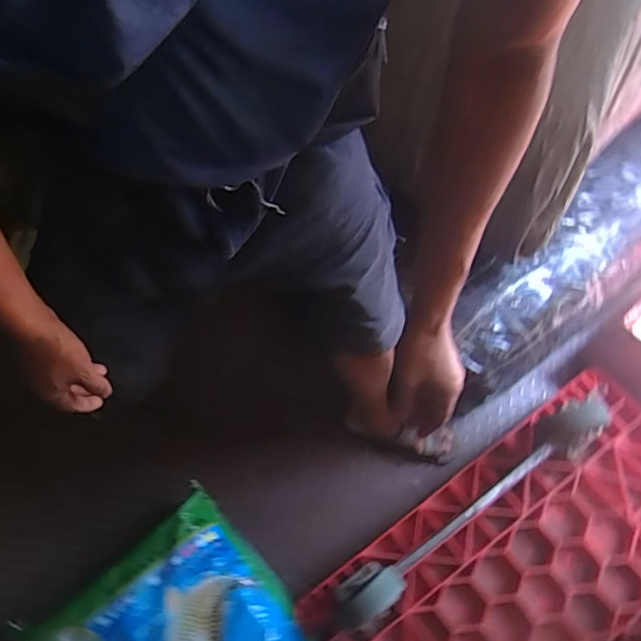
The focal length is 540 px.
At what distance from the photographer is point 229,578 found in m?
1.025

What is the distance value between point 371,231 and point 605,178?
76.5 centimetres

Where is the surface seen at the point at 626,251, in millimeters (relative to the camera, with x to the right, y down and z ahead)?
(680, -139, 1289)

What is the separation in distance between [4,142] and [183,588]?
0.826 meters

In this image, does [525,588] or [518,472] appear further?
[518,472]

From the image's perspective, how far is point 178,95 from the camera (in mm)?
416

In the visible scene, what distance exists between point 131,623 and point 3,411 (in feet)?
2.502

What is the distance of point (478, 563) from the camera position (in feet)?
3.689

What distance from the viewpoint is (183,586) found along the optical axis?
39.08 inches

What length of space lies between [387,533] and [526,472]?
0.342m

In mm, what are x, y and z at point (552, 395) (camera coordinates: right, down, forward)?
(573, 197, 1369)

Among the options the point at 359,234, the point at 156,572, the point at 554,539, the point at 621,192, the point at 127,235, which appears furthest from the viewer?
the point at 621,192

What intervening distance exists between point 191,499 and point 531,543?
739mm

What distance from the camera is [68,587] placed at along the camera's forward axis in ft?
4.262

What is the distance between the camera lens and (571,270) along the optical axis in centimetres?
118.8

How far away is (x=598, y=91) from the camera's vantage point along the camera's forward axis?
904 mm

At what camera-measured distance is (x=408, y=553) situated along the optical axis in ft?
3.757

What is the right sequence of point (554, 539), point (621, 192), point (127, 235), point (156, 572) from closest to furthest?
point (127, 235)
point (156, 572)
point (554, 539)
point (621, 192)

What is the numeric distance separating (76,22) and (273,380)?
119.9 centimetres

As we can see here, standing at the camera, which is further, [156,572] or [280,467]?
[280,467]

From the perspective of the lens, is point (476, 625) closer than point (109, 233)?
No

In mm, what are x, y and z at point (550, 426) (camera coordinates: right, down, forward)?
(530, 255, 1264)

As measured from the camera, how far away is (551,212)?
96.5 centimetres
